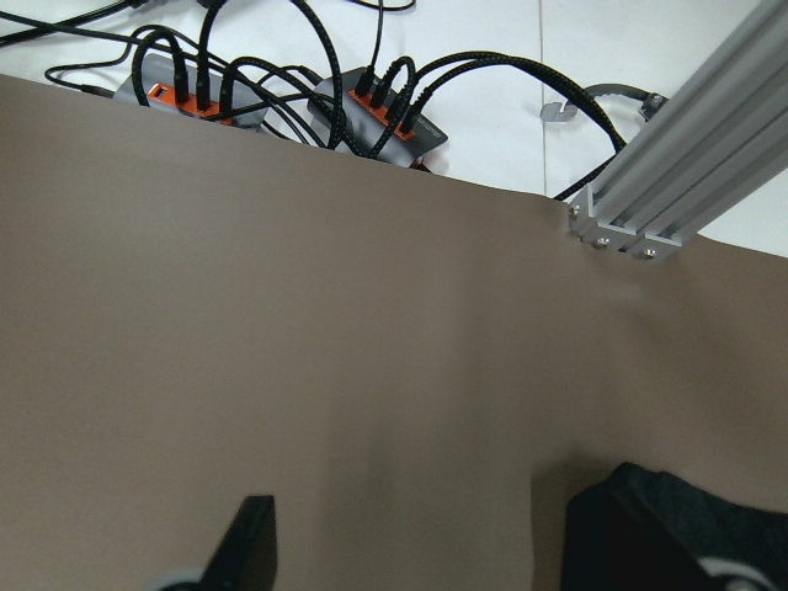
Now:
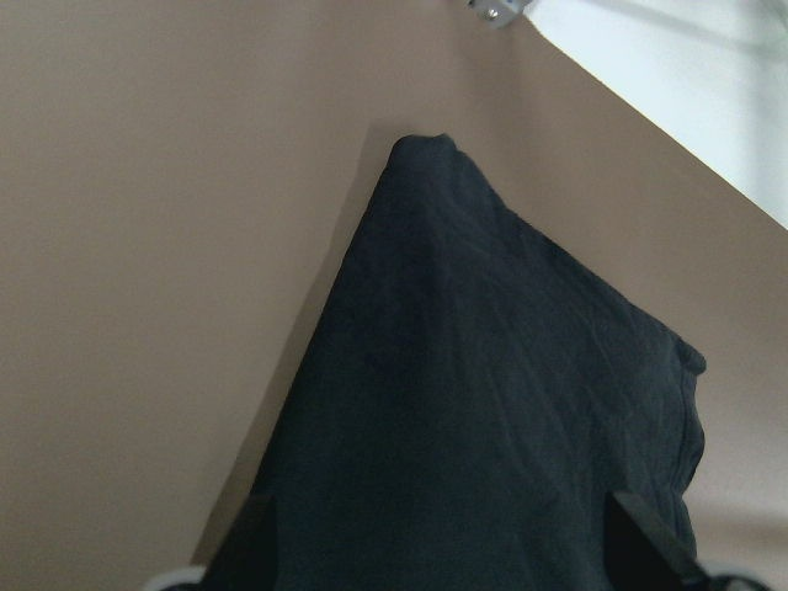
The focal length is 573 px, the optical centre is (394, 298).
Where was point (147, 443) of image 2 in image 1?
out of view
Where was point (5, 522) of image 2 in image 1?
out of view
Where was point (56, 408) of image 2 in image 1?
out of view
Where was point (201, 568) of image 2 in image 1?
out of view
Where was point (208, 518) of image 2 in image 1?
out of view
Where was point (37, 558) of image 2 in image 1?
out of view
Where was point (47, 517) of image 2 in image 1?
out of view
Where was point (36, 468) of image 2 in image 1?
out of view
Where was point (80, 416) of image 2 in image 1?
out of view
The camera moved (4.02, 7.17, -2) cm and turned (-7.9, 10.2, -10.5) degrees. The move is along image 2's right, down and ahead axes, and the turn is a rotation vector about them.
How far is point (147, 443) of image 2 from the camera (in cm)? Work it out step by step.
Same point in image 1: out of view, so can't triangulate
Estimated depth ≈ 25.8 cm
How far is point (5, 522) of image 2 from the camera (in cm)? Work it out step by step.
Same point in image 1: out of view, so can't triangulate
Estimated depth ≈ 22.5 cm
